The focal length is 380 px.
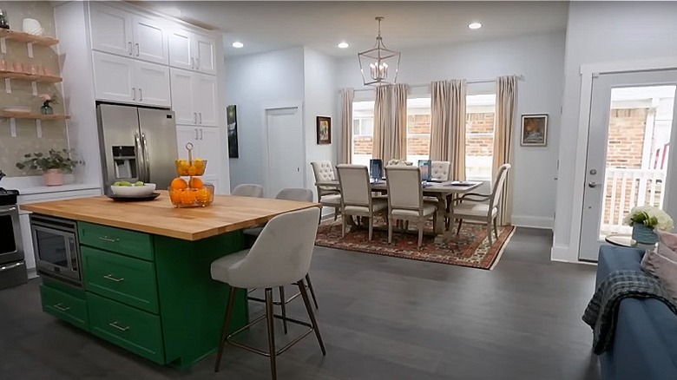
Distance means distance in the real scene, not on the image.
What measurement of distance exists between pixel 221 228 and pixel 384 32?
4.56 m

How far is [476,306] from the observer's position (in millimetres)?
2990

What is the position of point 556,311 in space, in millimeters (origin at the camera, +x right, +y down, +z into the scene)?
(1642, 917, 2881)

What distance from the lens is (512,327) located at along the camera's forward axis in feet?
8.67

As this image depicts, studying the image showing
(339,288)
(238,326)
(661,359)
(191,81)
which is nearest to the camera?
(661,359)

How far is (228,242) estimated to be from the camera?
2.44 m

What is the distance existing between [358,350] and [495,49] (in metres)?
5.28

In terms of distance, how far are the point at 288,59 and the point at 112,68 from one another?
3.01 meters

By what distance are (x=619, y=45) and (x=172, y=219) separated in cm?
432

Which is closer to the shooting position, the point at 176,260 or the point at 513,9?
the point at 176,260

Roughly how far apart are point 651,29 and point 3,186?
6.46 meters

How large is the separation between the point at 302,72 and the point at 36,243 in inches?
181

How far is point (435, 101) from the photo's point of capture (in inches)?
249

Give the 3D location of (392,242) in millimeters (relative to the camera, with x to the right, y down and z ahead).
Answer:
(701, 678, 4945)

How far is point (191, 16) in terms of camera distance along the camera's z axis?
4688 mm

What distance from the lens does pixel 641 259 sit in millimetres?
2018

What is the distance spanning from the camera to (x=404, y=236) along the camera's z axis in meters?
5.26

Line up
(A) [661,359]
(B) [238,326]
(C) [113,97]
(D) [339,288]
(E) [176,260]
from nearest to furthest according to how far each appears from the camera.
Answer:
(A) [661,359]
(E) [176,260]
(B) [238,326]
(D) [339,288]
(C) [113,97]

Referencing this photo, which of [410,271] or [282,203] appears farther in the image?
[410,271]

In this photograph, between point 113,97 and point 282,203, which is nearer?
point 282,203

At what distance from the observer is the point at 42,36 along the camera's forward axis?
3.90 meters

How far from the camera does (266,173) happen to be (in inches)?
272

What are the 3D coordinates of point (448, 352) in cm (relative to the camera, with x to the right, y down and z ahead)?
(67, 99, 233)
